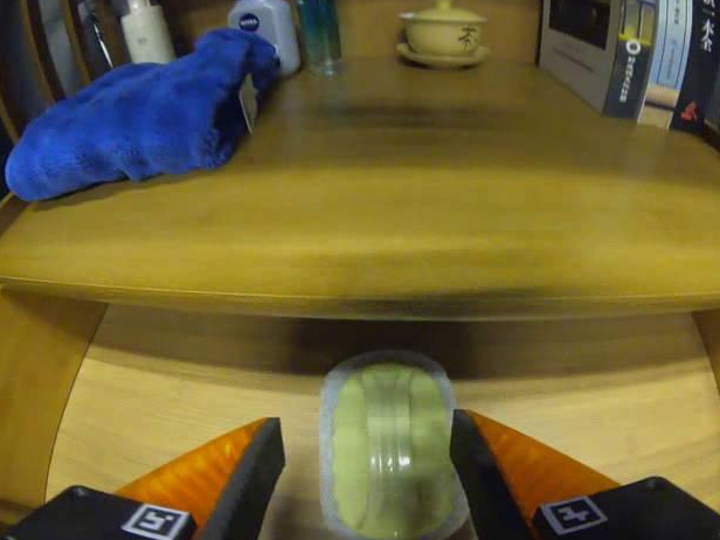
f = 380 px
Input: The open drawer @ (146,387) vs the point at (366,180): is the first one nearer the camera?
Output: no
